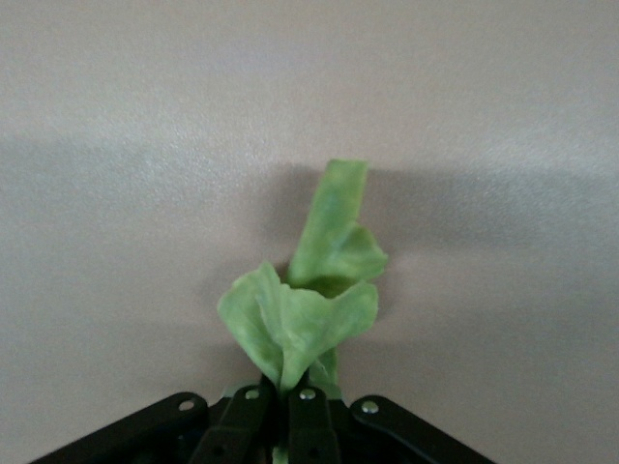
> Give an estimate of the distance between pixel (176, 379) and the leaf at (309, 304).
approx. 0.076 m
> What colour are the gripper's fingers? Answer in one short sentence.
The gripper's fingers are black.
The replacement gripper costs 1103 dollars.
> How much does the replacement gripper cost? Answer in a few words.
1103 dollars
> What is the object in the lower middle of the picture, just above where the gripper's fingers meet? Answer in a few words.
A piece of leafy lettuce
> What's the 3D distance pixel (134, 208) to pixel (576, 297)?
approx. 0.187 m
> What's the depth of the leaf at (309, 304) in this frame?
approx. 0.137 m
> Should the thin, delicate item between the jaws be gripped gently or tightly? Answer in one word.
Gently
